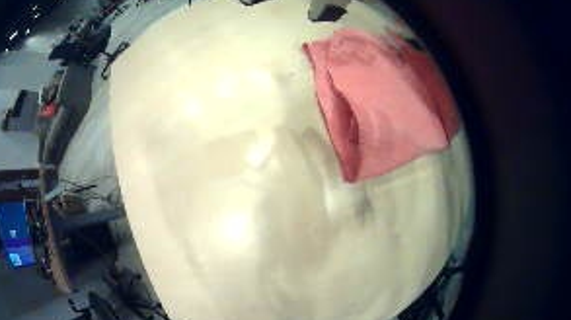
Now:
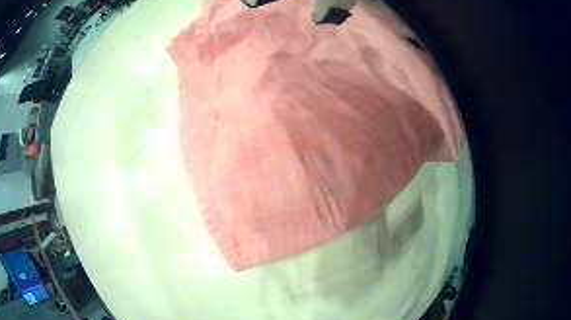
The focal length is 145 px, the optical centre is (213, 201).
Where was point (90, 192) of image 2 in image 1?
[208, 95]
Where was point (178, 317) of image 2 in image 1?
[295, 227]
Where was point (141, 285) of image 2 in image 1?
[257, 191]
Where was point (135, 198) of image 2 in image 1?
[287, 100]
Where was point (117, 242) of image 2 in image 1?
[242, 140]
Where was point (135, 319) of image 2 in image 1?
[201, 259]
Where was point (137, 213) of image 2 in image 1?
[286, 111]
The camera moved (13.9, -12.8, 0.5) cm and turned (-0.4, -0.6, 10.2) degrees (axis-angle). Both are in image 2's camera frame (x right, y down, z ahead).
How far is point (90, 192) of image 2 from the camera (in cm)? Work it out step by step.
Match in image 1: (208, 95)
Lens distortion: too large to triangulate
Depth: about 16.4 cm
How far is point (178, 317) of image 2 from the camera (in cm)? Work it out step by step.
Match in image 1: (295, 227)
Lens distortion: too large to triangulate
Depth: about 14.3 cm
